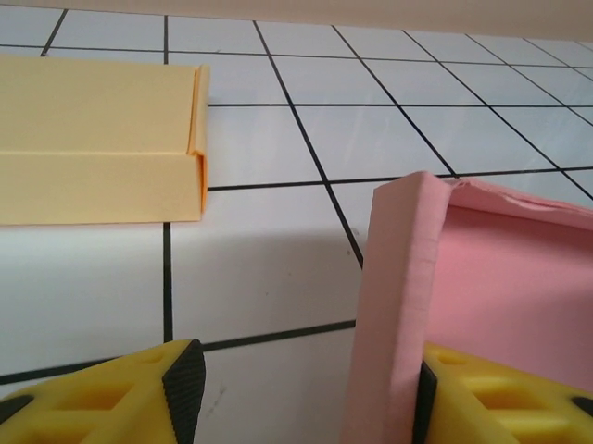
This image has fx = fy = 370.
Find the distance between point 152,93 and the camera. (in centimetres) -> 21 cm
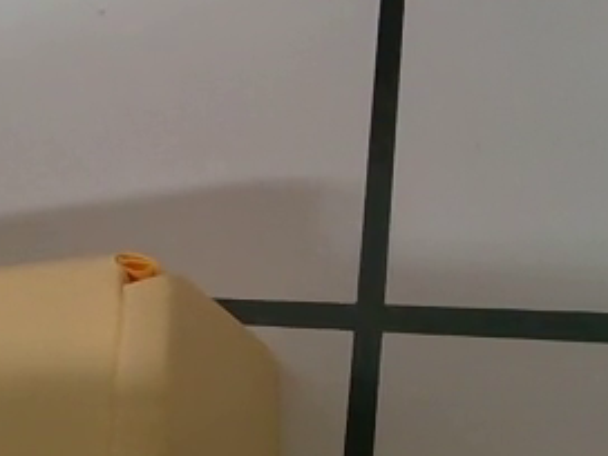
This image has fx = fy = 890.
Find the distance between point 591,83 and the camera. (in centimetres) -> 13 cm
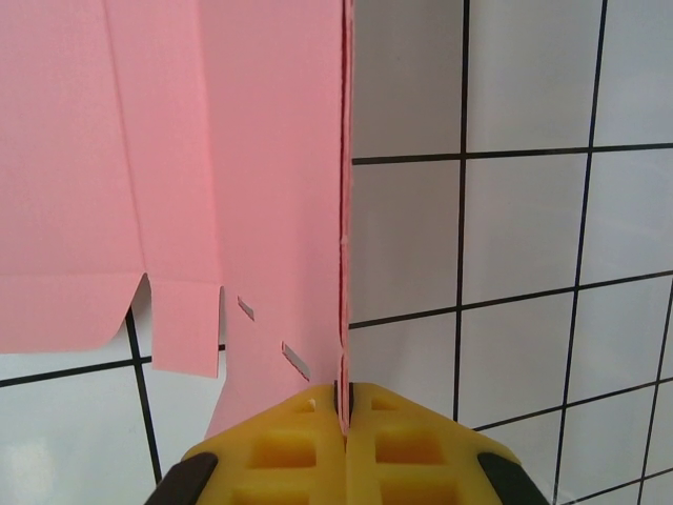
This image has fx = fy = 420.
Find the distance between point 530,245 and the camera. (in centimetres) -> 28 cm
